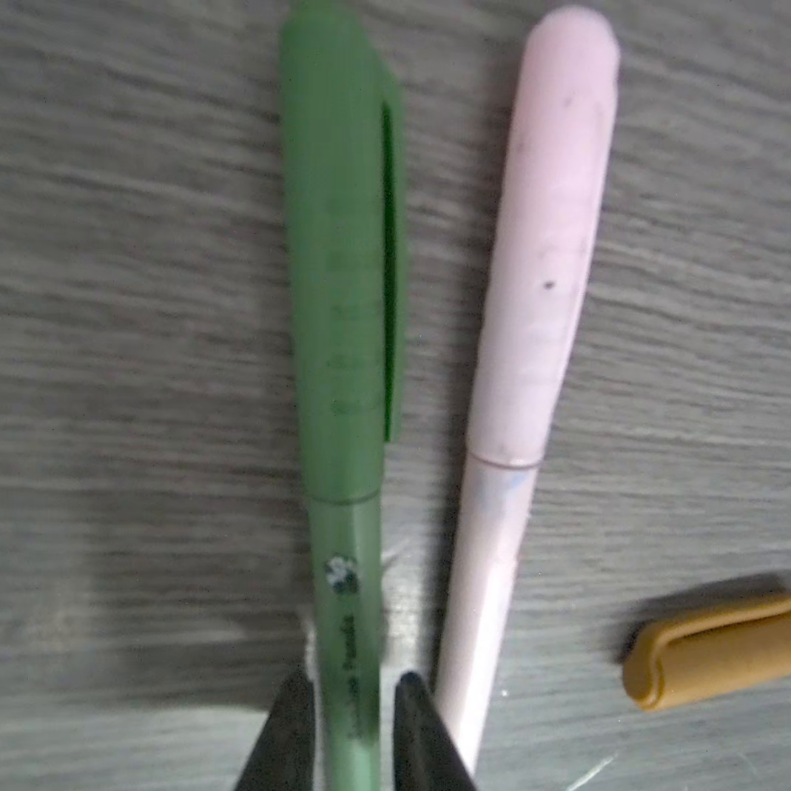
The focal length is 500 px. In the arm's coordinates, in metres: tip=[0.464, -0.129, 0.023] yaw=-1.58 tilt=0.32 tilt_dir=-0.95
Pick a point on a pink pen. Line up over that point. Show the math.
Pink pen: pixel (565, 103)
Where the gripper would land: (345, 710)
Error right in the image ≈ 0.027 m
Error up in the image ≈ 0.095 m
Image right, in the arm's axes = (cos(yaw), sin(yaw)) = (cos(-1.58), sin(-1.58)) = (-0.009, -1.000)
Image up, in the arm's axes = (-sin(yaw), cos(yaw)) = (1.000, -0.009)
Move = error right × image right + error up × image up = 0.027 × (-0.009, -1.000) + 0.095 × (1.000, -0.009) = (0.095, -0.028) m
New position = tip + move = (0.464, -0.129) + (0.095, -0.028) = (0.559, -0.157) m
Length of the move = √(0.095² + (-0.028)²) = 0.099 m
Lined up before the move (within 0.02 m)? 0.099 ≥ 0.02, so no
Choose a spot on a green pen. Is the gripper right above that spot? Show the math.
Green pen: pixel (334, 405)
Where the gripper would land: (345, 710)
Error right in the image ≈ -0.004 m
Error up in the image ≈ 0.059 m
Image right, in the arm's axes = (cos(yaw), sin(yaw)) = (cos(-1.58), sin(-1.58)) = (-0.009, -1.000)
Image up, in the arm's axes = (-sin(yaw), cos(yaw)) = (1.000, -0.009)
Move = error right × image right + error up × image up = -0.004 × (-0.009, -1.000) + 0.059 × (1.000, -0.009) = (0.059, 0.003) m
New position = tip + move = (0.464, -0.129) + (0.059, 0.003) = (0.523, -0.126) m
Length of the move = √(0.059² + 0.003²) = 0.059 m
Lined up (within 0.02 m)? 0.059 ≥ 0.02, so no
